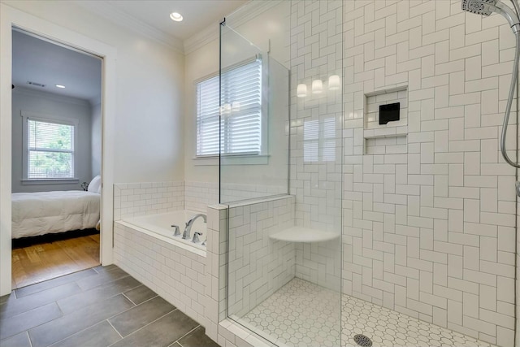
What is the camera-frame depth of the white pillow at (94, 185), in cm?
454.7
